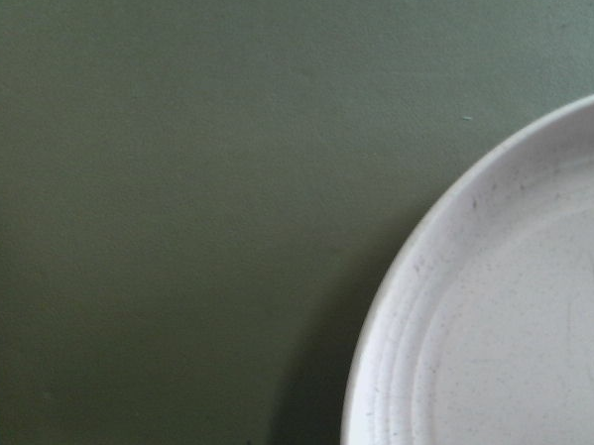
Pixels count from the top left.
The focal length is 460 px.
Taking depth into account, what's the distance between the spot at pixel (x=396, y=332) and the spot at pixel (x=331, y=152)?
6.7 cm.

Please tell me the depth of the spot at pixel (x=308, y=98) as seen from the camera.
16.3 cm.

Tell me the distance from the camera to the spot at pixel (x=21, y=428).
15.8 cm.

